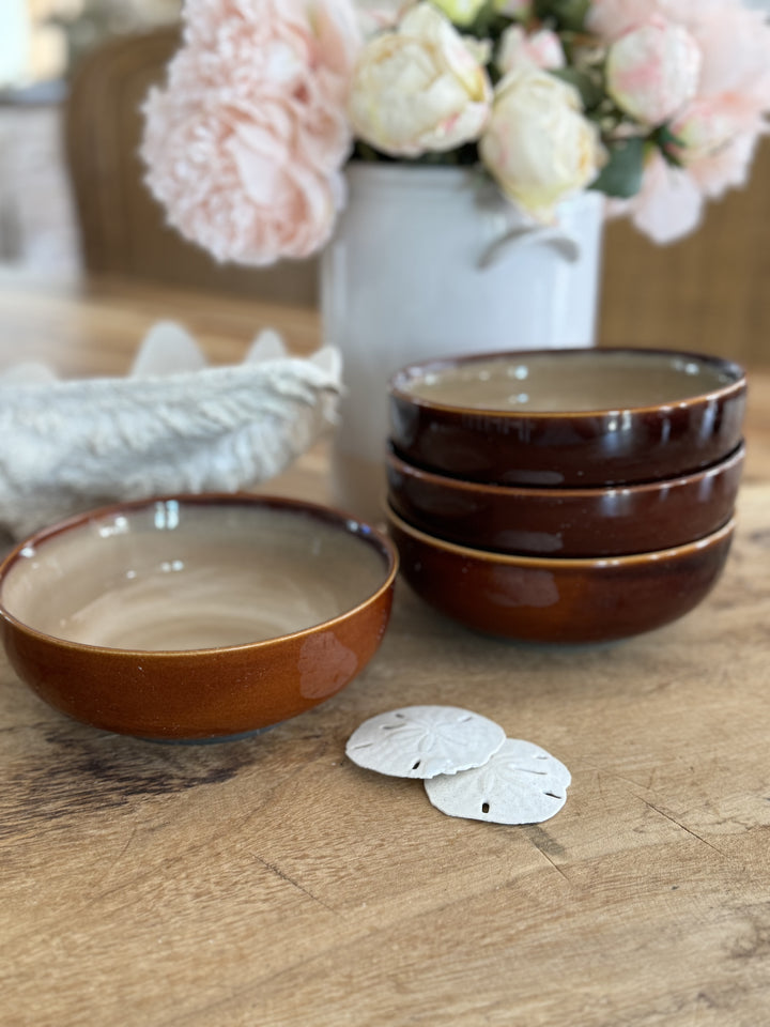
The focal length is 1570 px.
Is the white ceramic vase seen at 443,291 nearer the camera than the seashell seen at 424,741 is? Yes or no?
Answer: no
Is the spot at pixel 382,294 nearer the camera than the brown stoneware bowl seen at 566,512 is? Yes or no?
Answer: no
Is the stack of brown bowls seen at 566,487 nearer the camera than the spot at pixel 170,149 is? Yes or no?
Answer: yes
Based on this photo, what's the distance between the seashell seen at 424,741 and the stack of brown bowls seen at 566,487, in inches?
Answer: ~5.1 in
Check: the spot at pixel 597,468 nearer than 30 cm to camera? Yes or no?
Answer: no
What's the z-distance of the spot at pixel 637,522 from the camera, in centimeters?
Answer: ~69.1 cm
